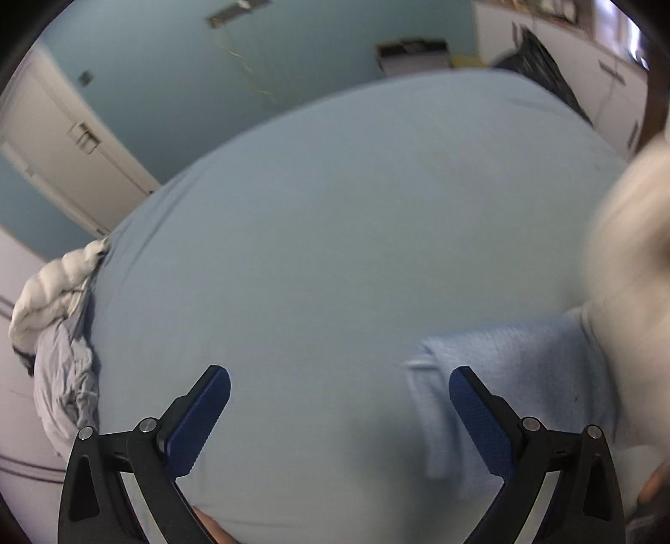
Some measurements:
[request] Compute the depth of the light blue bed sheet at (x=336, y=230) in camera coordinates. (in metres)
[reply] around 0.404 m
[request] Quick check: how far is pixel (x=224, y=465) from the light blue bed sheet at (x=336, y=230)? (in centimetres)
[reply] around 40.3 cm
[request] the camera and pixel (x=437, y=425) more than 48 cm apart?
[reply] nope
